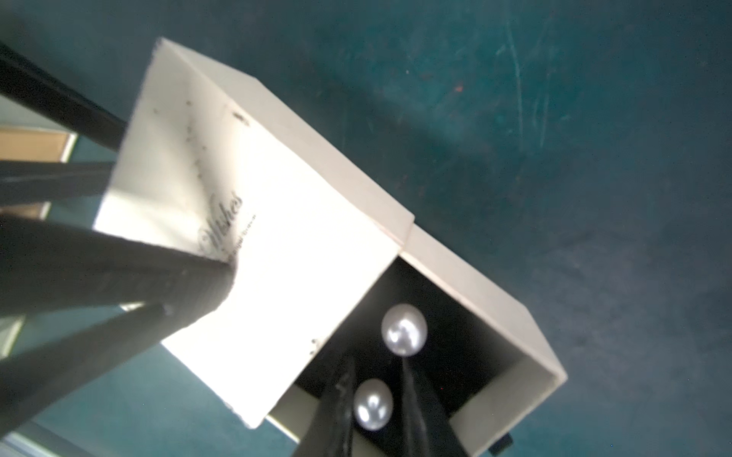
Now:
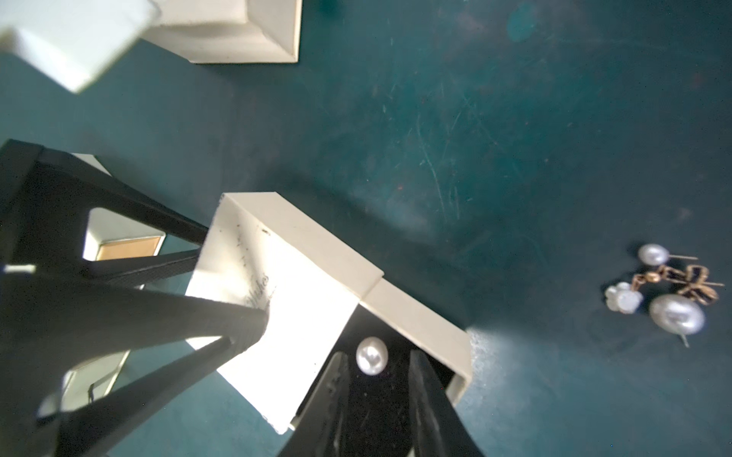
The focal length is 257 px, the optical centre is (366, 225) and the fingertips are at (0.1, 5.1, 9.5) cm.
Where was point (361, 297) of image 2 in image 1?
[403, 245]
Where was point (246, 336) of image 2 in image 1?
[194, 302]
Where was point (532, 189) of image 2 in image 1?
[666, 109]
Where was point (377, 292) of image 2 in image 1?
[417, 242]
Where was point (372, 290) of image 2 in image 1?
[409, 237]
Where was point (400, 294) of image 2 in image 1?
[443, 249]
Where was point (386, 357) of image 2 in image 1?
[424, 335]
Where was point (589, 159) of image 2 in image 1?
out of view
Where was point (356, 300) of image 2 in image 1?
[394, 248]
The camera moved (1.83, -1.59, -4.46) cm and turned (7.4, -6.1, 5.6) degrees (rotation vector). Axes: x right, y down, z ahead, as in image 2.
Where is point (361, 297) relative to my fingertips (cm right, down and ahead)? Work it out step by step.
Same point in image 1: (403, 245)
Lens distortion: small
Without the rotation = (403, 245) rotated by (-7.4, 6.1, -5.6) degrees = (436, 274)
Shift in x = 436 - 361 = 75 px
Pixels from centre = 436 - 366 = 70 px
Depth = (focal length * move right - pixels from centre * move ahead) / shift = (257 * 1.83 - 70 * (-4.46)) / 75 = (470.31 - (-312.2)) / 75 = 782.51 / 75 = 10.4 cm
Right of the camera: about -0.2 cm
Down from the camera: about 2.7 cm
From the fingertips = (right, down, depth) - fingertips = (-0.2, 2.7, 10.4) - (0.1, 5.1, 9.5) = (-0.3, -2.4, 0.9) cm
Would the fingertips close on that exact spot? no
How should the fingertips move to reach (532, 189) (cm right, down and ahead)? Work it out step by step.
Same point in image 1: (666, 109)
Lens distortion: small
Without the rotation = (666, 109) rotated by (-7.4, 6.1, -5.6) degrees = (705, 102)
Shift in x = 705 - 532 = 173 px
Pixels from centre = 705 - 366 = 339 px
Depth = (focal length * move right - pixels from centre * move ahead) / shift = (257 * 1.83 - 339 * (-4.46)) / 173 = (470.31 - (-1511.94)) / 173 = 1982.25 / 173 = 11.5 cm
Right of the camera = (x - centre x) * depth / focal length = (532 - 366) * 11.5 / 257 = 7.4 cm
Down from the camera = (y - centre y) * depth / focal length = (189 - 225) * 11.5 / 257 = -1.6 cm
From the fingertips = (right, down, depth) - fingertips = (7.4, -1.6, 11.5) - (0.1, 5.1, 9.5) = (7.3, -6.7, 2.0) cm
Would the fingertips close on that exact spot? no
